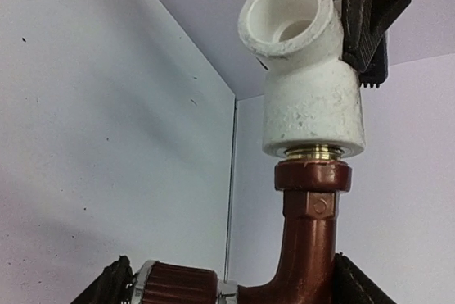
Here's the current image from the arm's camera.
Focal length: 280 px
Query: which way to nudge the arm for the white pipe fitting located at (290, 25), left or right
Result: right
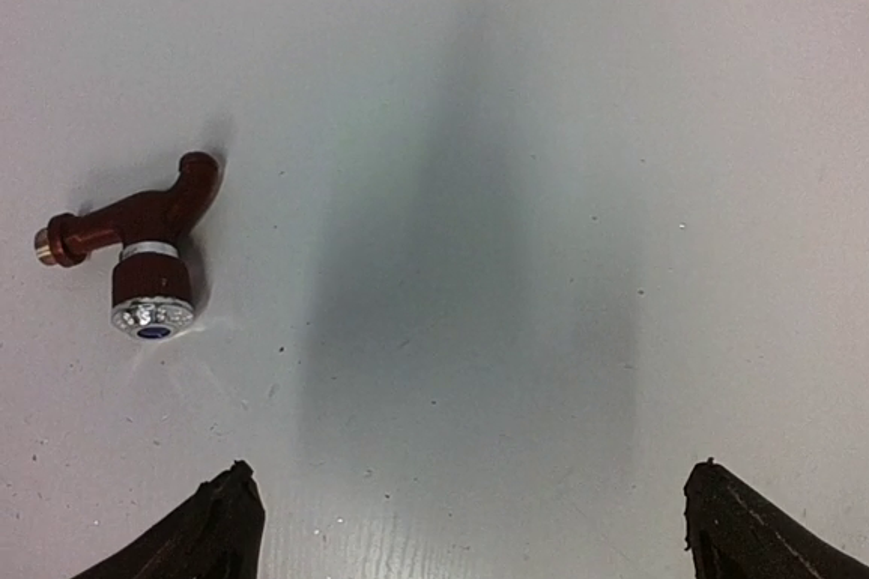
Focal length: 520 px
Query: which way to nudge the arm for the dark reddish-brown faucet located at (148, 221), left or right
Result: left
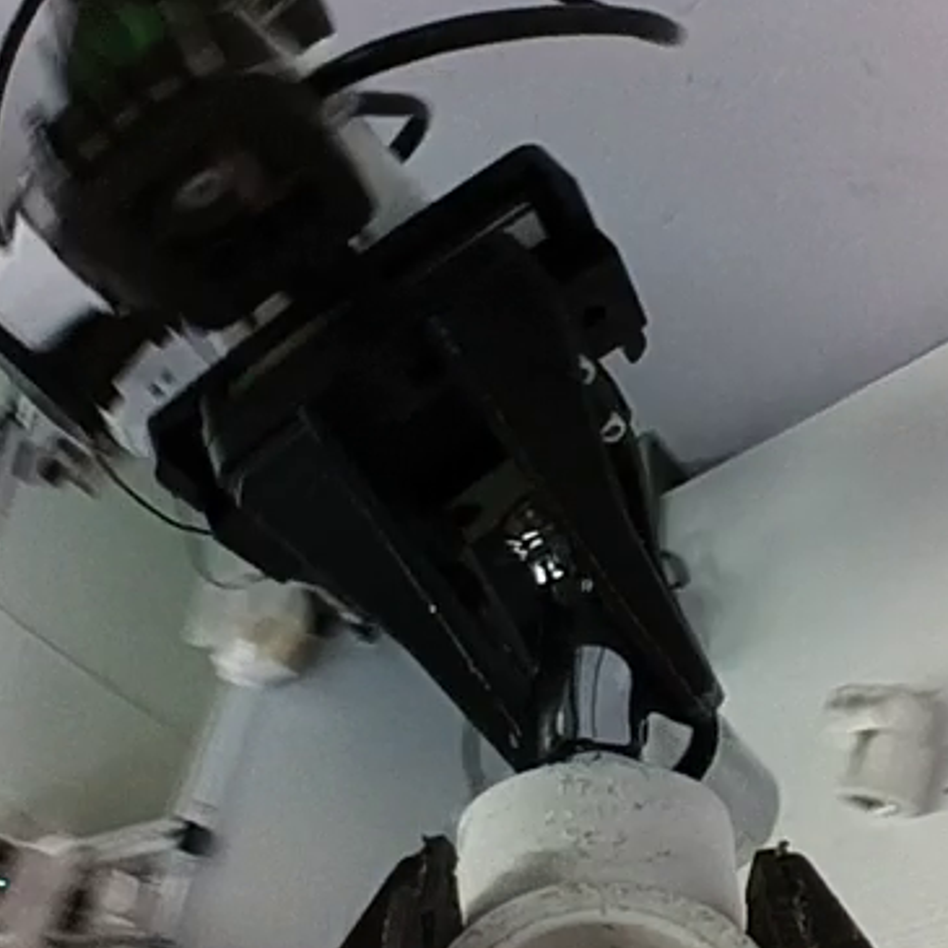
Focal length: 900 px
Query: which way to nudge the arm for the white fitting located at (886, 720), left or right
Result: right
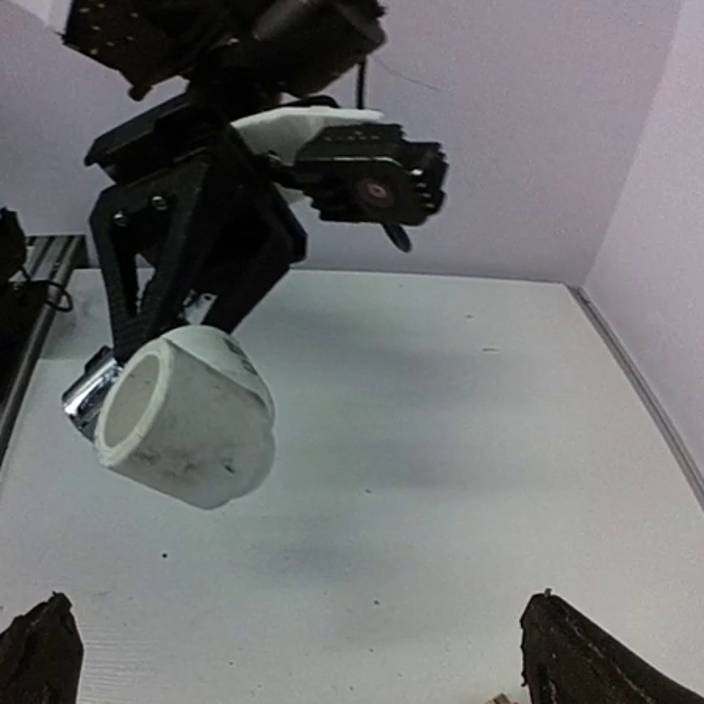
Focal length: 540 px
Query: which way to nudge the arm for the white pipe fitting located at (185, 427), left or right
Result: left
